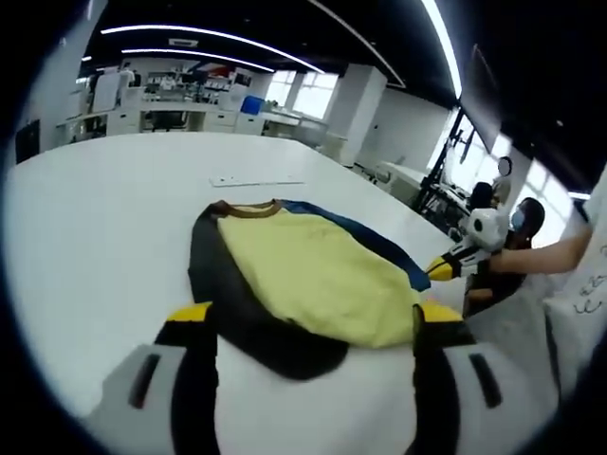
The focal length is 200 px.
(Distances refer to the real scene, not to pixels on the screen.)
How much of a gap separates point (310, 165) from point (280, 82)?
6997mm

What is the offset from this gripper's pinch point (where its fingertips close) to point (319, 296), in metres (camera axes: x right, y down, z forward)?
(0.011, 0.039, 0.109)

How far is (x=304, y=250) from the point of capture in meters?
0.331

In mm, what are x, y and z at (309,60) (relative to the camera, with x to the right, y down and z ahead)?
(-85, -4743, 4402)

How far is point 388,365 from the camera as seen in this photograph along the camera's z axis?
0.195m

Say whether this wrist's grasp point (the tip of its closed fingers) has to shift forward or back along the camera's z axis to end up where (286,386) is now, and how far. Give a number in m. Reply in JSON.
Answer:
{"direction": "forward", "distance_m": 0.024}

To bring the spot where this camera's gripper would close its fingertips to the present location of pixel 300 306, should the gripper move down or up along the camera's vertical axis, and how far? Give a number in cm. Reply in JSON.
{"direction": "down", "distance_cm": 3.9}

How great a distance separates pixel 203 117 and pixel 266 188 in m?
2.060

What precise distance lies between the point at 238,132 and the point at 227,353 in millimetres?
2507

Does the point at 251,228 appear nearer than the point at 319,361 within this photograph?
No

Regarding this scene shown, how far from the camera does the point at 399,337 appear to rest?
0.702ft

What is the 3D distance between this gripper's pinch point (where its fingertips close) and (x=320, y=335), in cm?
9.8

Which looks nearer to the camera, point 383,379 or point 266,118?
point 383,379

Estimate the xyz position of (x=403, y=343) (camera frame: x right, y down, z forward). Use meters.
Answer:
(0.131, 0.174, 0.228)

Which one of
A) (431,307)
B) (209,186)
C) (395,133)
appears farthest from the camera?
(395,133)

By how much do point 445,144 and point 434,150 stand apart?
4182mm

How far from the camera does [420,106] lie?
3.934 m

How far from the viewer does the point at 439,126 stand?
3784mm

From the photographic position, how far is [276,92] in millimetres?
5968

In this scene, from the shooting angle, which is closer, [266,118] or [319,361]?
[319,361]

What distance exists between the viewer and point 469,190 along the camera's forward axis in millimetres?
3609

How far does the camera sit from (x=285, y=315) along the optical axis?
180mm

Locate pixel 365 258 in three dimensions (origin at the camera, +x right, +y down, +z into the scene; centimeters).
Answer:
(9.3, 6.2, 34.0)

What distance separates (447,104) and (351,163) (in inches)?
121.48

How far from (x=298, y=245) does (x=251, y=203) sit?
0.156m

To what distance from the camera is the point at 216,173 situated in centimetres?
47.9

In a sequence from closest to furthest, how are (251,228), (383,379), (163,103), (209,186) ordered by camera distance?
(383,379)
(251,228)
(209,186)
(163,103)
